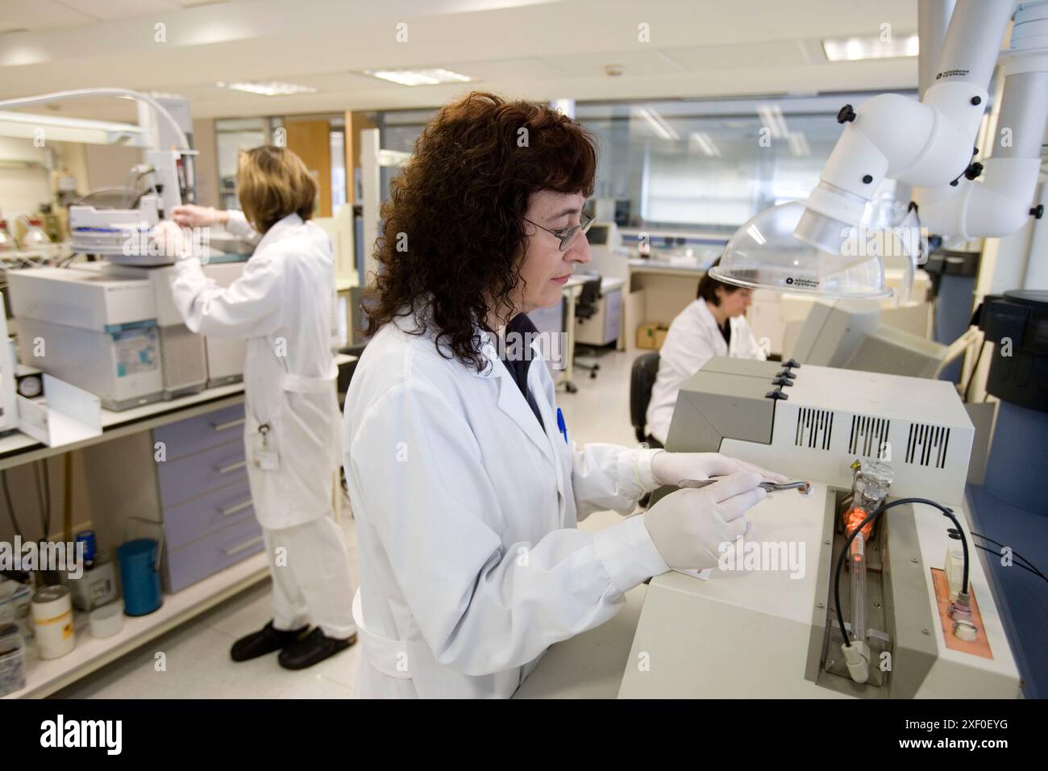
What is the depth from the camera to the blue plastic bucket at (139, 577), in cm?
202.7
